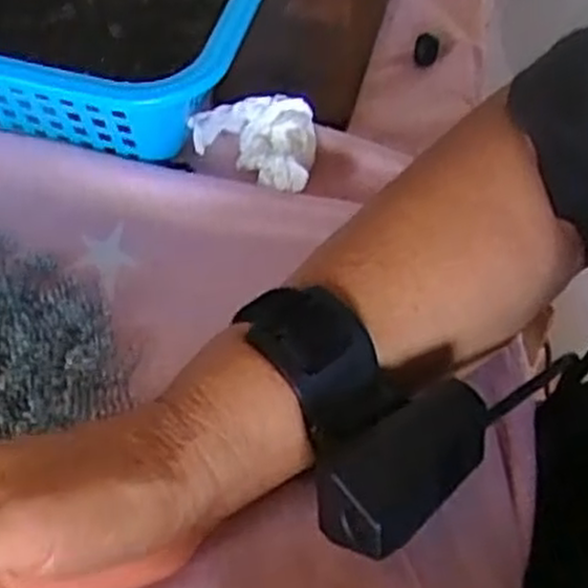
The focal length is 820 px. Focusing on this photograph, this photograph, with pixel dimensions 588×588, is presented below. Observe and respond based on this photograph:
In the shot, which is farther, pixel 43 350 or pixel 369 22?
pixel 369 22

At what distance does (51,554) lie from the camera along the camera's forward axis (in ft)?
0.748

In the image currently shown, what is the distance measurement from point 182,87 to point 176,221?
0.247 feet

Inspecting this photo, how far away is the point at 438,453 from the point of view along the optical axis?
301mm

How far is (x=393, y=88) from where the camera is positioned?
47.7 centimetres

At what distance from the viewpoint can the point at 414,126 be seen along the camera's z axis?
45.6 cm

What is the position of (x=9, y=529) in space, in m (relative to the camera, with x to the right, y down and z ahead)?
(-0.078, 0.064, 0.224)

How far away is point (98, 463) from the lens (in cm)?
24.6

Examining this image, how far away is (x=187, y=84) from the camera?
0.349 metres

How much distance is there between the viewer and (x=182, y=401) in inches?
10.91

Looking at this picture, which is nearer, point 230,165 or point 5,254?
point 5,254

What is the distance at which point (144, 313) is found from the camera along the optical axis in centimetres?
37.2

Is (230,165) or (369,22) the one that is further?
(369,22)

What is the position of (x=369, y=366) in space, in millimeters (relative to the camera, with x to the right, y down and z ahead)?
(27, 26, 304)

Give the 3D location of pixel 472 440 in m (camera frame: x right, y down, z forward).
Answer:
(0.065, 0.054, 0.314)

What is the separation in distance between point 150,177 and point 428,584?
0.223 m

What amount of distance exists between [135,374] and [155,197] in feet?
0.306

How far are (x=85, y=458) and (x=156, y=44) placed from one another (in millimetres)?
299

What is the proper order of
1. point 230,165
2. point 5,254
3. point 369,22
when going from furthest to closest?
1. point 369,22
2. point 230,165
3. point 5,254

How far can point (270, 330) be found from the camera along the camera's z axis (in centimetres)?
29.9

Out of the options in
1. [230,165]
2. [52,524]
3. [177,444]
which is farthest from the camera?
[230,165]

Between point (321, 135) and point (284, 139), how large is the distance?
20mm

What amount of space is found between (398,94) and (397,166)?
74 millimetres
